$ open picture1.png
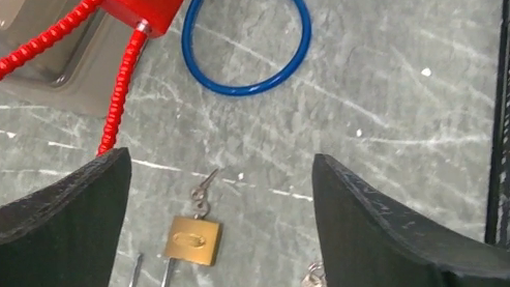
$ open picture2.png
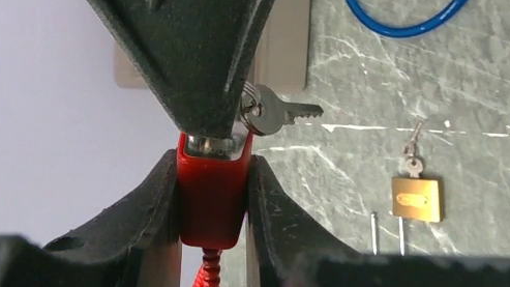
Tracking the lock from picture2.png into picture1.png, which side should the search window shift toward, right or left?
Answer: left
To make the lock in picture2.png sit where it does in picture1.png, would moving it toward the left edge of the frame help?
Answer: yes
